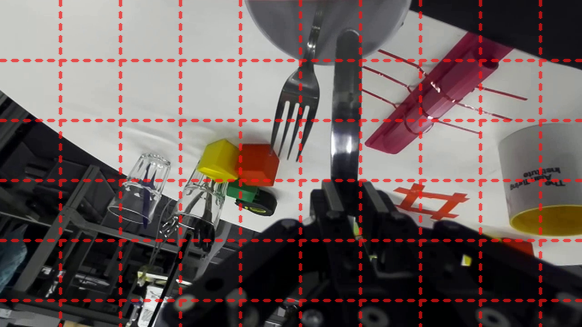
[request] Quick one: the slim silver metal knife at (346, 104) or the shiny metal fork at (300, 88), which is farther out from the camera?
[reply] the shiny metal fork
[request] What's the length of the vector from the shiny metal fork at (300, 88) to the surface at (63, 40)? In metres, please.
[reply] 0.350 m
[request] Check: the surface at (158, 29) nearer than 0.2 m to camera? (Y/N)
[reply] N
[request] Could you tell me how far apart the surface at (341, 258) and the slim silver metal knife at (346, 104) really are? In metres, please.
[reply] 0.091 m
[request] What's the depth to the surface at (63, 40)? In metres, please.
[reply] 0.380 m
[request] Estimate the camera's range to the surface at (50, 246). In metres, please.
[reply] 2.348 m
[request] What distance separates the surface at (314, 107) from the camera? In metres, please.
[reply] 0.201 m
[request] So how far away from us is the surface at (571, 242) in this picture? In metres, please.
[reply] 0.545 m
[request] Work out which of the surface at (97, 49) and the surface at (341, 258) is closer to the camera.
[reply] the surface at (341, 258)
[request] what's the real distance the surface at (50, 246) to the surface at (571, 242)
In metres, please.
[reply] 2.943 m
